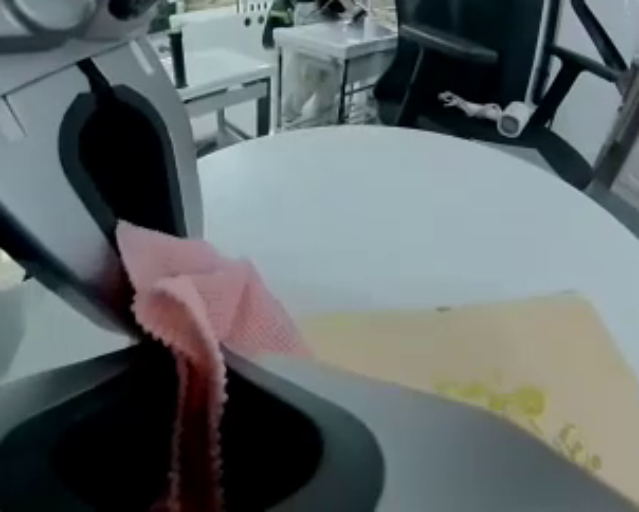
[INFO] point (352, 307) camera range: 208 mm.
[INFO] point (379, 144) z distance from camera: 329 mm.
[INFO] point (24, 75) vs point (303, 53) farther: Point (303, 53).
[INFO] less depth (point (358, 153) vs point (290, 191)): Point (290, 191).
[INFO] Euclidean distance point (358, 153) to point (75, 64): 271 mm.
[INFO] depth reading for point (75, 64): 76 mm.
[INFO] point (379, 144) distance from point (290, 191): 123 mm.
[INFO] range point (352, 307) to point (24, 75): 204 mm.
